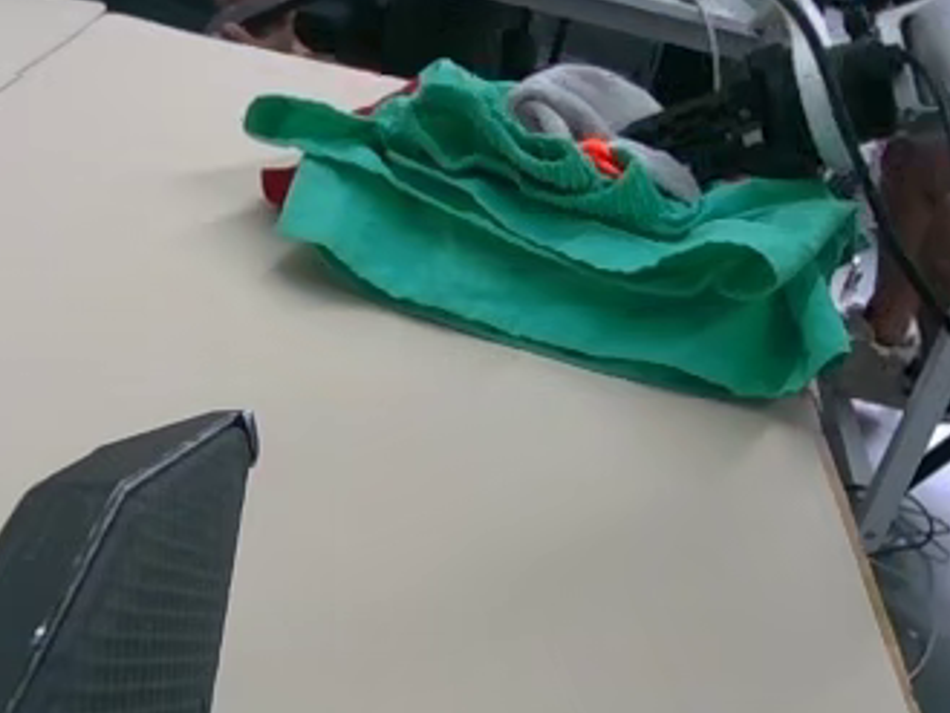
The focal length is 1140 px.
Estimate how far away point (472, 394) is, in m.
0.39
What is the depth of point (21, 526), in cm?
7.2
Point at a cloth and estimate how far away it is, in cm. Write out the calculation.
Pixel: (472, 220)
Endpoints: (249, 131), (837, 319)
Size in the image = √((837 − 249)² + (319 − 131)²) = 617 px
Actual size ≈ 25.7 cm
Depth = focal length × actual size / size in the image = 1140 × 25.7 / 617 = 47.5 cm
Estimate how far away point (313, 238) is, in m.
0.43
